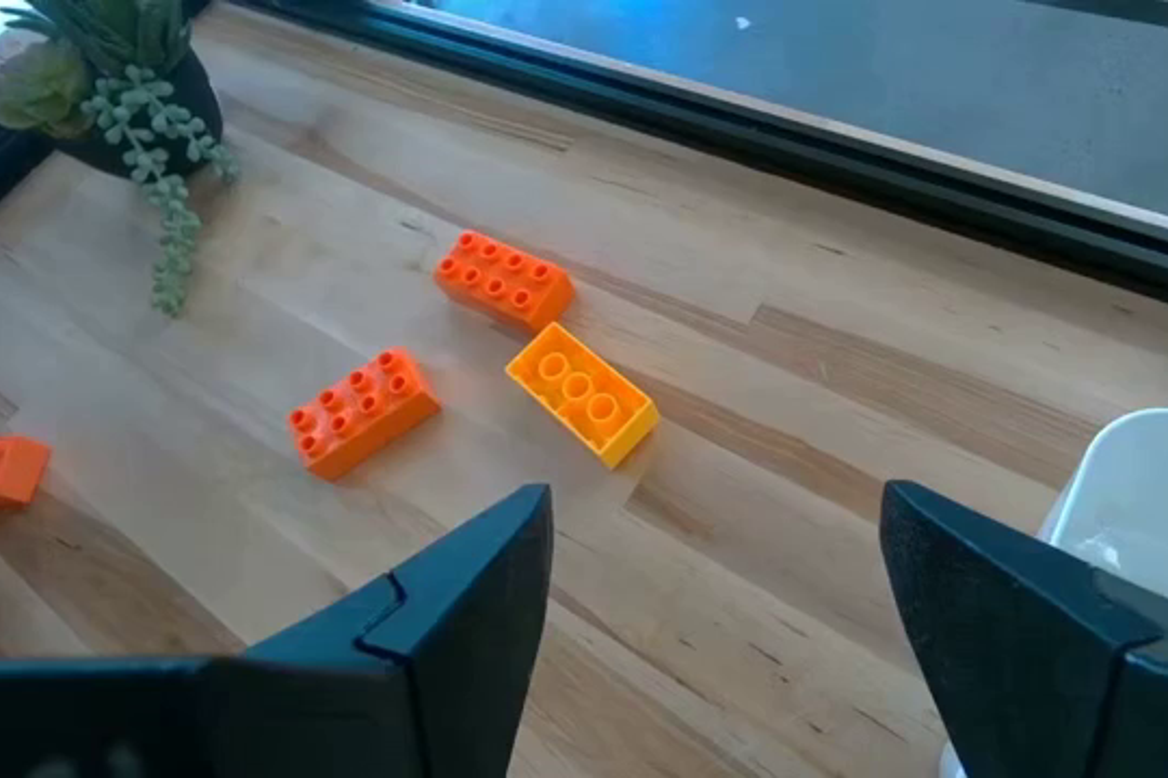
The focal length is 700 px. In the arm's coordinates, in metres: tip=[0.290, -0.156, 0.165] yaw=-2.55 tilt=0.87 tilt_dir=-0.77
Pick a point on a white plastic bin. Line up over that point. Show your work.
White plastic bin: pixel (1160, 517)
Going straight down, the gripper lands at: (798, 656)
Offset right in the picture: about 0.121 m
Offset up in the picture: about 0.035 m
Picture right, in the arm's axes = (cos(yaw), sin(yaw)) = (cos(-2.55), sin(-2.55)) = (-0.830, -0.558)
Picture up, in the arm's axes = (-sin(yaw), cos(yaw)) = (0.558, -0.830)
Move = offset right * picture right + offset up * picture up = 0.121 * (-0.830, -0.558) + 0.035 * (0.558, -0.830) = (-0.081, -0.097) m
New position = tip + move = (0.290, -0.156) + (-0.081, -0.097) = (0.209, -0.253) m
Distance to move = sqrt((-0.081)^2 + (-0.097)^2) = 0.126 m
Lined up before moving (within 0.02 m)? 0.126 >= 0.02, so no
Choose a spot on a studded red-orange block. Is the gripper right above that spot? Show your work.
Studded red-orange block: pixel (368, 409)
Going straight down, the gripper lands at: (798, 656)
Offset right in the picture: about -0.184 m
Offset up in the picture: about 0.107 m
Picture right, in the arm's axes = (cos(yaw), sin(yaw)) = (cos(-2.55), sin(-2.55)) = (-0.830, -0.558)
Picture up, in the arm's axes = (-sin(yaw), cos(yaw)) = (0.558, -0.830)
Move = offset right * picture right + offset up * picture up = -0.184 * (-0.830, -0.558) + 0.107 * (0.558, -0.830) = (0.212, 0.014) m
New position = tip + move = (0.290, -0.156) + (0.212, 0.014) = (0.502, -0.142) m
Distance to move = sqrt(0.212^2 + 0.014^2) = 0.212 m
Lined up (within 0.02 m)? 0.212 >= 0.02, so no
